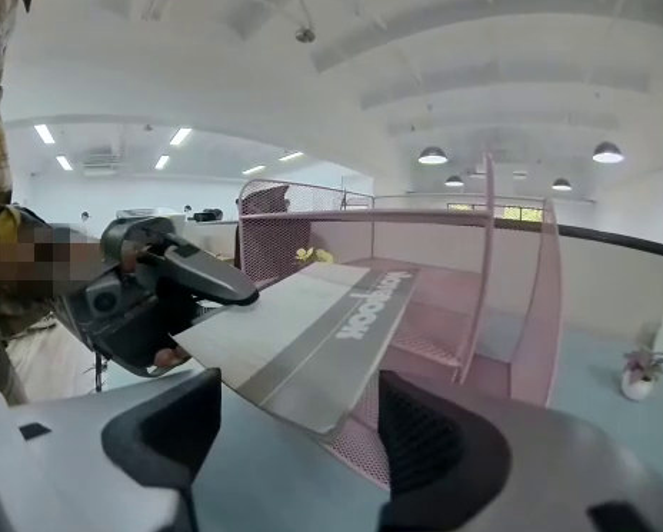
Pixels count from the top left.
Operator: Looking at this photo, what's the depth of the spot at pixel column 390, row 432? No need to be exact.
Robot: The camera is 7 cm from the spot at pixel column 390, row 432.
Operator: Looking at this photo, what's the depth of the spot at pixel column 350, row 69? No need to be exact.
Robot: The camera is 279 cm from the spot at pixel column 350, row 69.
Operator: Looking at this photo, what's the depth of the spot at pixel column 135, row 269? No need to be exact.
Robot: The camera is 13 cm from the spot at pixel column 135, row 269.
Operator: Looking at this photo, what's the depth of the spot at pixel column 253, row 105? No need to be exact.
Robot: The camera is 236 cm from the spot at pixel column 253, row 105.
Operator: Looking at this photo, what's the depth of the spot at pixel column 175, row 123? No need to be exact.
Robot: The camera is 173 cm from the spot at pixel column 175, row 123.
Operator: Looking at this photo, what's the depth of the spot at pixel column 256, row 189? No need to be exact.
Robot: The camera is 24 cm from the spot at pixel column 256, row 189.
